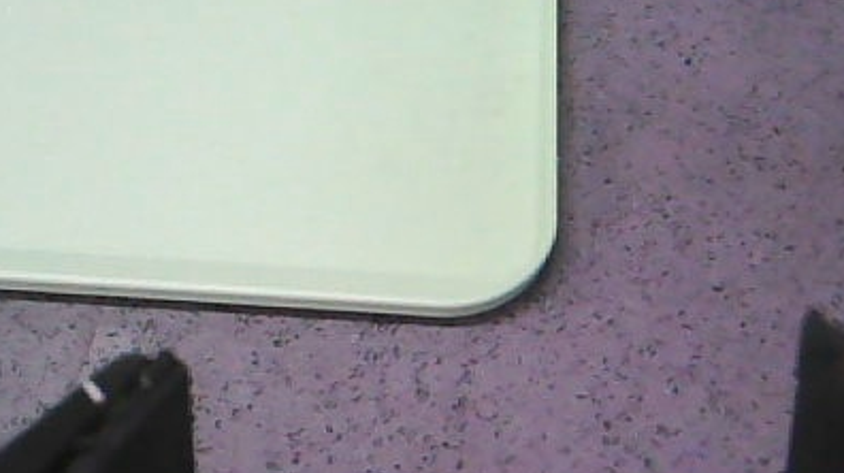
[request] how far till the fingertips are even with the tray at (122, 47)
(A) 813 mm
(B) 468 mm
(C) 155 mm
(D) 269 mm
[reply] (D) 269 mm
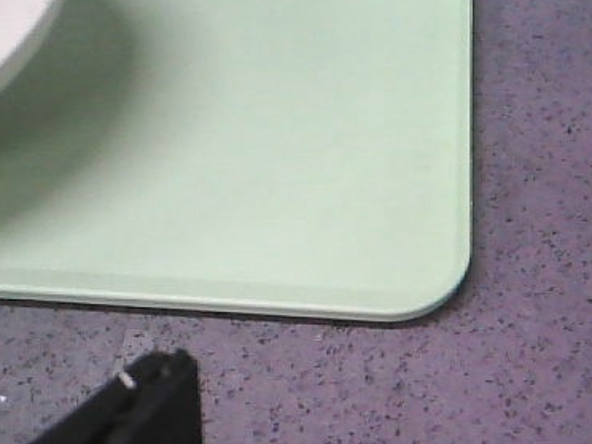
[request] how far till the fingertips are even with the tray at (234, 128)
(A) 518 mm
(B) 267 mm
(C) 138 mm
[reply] (B) 267 mm
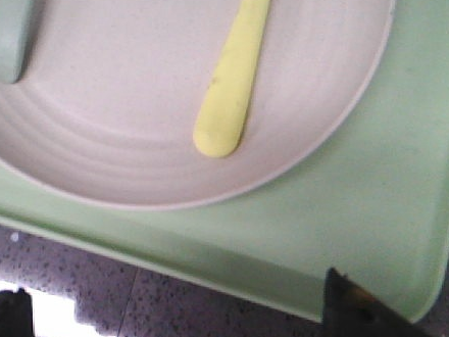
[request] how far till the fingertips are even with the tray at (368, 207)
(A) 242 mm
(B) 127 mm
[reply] (B) 127 mm
